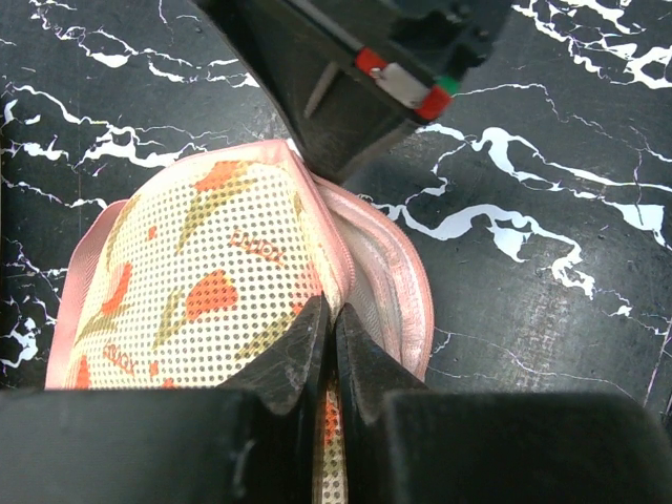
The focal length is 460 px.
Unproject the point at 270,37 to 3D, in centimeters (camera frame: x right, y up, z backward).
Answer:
(-1.7, 5.7, -12.1)

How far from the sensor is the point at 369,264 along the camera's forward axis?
0.530ft

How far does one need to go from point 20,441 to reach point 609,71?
0.878 ft

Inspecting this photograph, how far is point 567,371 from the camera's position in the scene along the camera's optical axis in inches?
8.18

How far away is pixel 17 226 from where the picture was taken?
0.279 m

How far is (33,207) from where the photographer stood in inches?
10.96

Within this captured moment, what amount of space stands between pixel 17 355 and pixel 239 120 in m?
0.191

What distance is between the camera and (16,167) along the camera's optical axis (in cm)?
28.5

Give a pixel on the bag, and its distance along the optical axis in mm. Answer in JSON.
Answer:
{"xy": [195, 284], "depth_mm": 168}

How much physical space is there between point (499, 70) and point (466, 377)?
0.156 m

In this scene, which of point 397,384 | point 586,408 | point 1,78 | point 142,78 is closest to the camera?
point 586,408

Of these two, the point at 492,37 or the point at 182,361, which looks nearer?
the point at 492,37

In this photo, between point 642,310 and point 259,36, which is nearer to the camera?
point 259,36

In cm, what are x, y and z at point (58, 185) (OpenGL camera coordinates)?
(-17.0, 4.1, -27.7)

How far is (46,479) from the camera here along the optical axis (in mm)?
30

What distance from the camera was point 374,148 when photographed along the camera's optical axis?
0.135 metres

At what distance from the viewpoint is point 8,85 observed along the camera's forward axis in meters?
0.295

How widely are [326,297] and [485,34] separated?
0.085m
